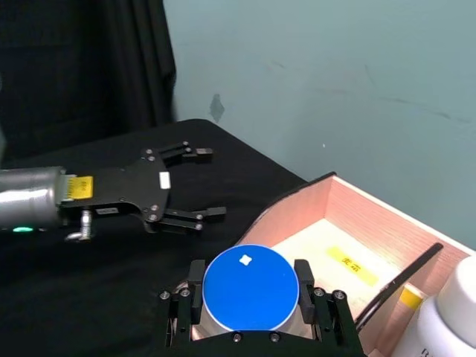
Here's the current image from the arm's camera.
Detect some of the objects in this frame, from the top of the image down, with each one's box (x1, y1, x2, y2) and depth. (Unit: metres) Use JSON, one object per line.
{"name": "black curtain", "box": [0, 0, 176, 160], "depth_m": 0.776}
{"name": "wooden box", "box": [239, 173, 475, 357], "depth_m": 0.288}
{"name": "white plastic bottle", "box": [392, 256, 476, 357], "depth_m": 0.133}

